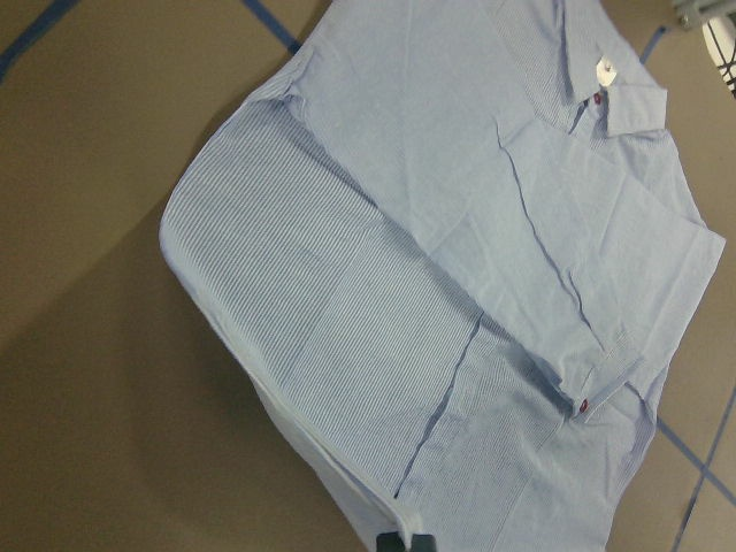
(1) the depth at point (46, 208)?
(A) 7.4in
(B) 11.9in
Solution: (B) 11.9in
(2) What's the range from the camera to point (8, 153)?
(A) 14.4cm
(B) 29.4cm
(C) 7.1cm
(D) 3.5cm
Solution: (B) 29.4cm
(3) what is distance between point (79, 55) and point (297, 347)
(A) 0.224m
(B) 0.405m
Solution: (A) 0.224m
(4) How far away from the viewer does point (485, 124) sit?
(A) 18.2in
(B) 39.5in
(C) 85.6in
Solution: (A) 18.2in
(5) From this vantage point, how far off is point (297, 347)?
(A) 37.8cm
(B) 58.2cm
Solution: (A) 37.8cm
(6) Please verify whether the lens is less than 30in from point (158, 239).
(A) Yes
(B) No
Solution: (A) Yes
